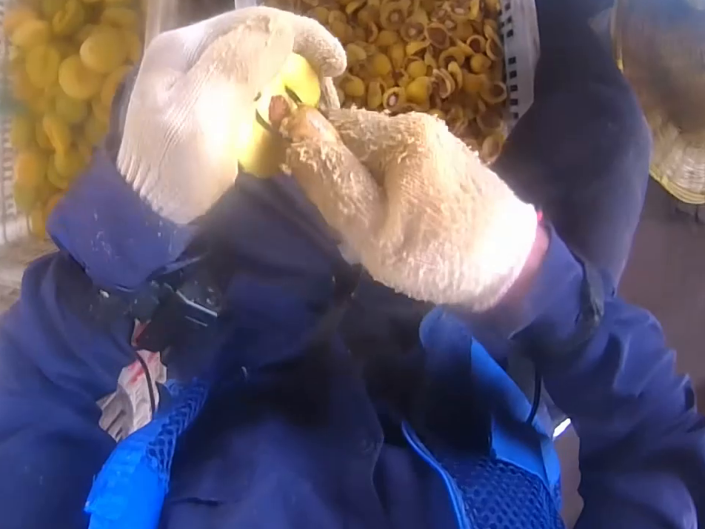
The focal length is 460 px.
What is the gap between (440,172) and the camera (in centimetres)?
20.2

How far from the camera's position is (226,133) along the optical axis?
0.18m

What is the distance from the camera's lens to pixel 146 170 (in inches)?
7.47

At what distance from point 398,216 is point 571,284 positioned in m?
0.10

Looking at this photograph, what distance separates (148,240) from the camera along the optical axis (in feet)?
0.70

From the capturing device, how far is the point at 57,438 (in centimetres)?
22.9

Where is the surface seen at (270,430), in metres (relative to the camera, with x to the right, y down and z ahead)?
(-0.048, 0.107, 0.277)

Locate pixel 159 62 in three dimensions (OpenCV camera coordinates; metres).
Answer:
(-0.083, -0.092, 0.179)

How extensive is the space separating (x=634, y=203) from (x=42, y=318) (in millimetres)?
499

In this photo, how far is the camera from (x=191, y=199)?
202 millimetres

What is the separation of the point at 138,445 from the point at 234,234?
0.653 ft

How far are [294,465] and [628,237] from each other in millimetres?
370

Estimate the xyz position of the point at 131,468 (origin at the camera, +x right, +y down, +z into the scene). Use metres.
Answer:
(-0.107, 0.111, 0.201)

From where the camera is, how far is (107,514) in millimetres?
171

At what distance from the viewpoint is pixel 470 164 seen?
0.709ft

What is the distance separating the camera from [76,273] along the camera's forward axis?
226 mm

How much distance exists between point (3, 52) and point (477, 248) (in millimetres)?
781
